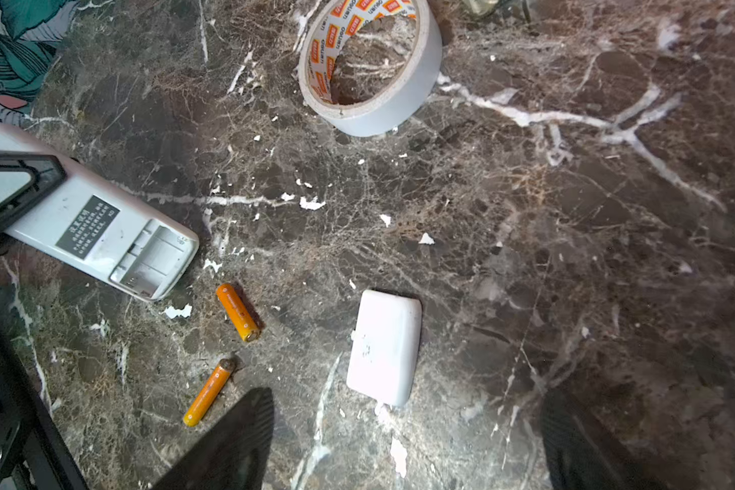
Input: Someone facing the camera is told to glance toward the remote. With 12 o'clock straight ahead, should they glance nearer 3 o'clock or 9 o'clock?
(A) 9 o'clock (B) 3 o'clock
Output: B
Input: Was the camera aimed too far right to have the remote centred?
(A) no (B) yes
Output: B
